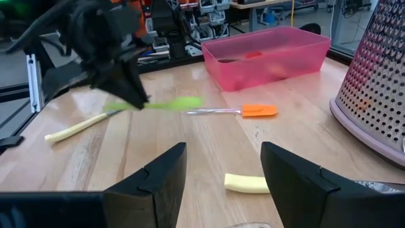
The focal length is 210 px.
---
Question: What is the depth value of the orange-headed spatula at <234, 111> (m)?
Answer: 0.366

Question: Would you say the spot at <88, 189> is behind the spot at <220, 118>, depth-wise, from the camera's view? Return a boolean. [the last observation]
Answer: false

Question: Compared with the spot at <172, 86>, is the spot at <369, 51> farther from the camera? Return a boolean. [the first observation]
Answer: false

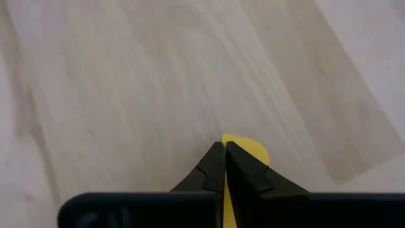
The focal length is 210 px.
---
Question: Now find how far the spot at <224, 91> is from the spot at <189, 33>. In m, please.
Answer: 0.037

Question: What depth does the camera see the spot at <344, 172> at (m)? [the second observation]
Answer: 0.114

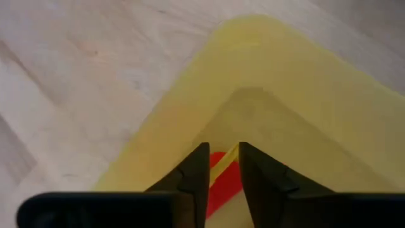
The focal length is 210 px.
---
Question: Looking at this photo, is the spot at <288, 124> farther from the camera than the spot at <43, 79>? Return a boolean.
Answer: false

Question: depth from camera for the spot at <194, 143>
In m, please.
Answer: 0.154

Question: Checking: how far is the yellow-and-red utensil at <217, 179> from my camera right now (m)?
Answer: 0.131

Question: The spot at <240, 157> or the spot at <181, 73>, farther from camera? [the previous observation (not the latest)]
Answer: spot at <181, 73>

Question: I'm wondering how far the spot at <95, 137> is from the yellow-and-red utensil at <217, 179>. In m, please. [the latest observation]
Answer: 0.110

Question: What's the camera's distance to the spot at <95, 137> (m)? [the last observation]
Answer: 0.171

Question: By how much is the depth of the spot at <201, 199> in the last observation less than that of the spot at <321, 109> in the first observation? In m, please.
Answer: 0.275

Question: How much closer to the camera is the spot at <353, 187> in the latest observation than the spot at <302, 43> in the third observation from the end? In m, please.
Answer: 0.392

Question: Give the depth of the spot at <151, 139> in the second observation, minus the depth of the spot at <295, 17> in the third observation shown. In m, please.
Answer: -0.048

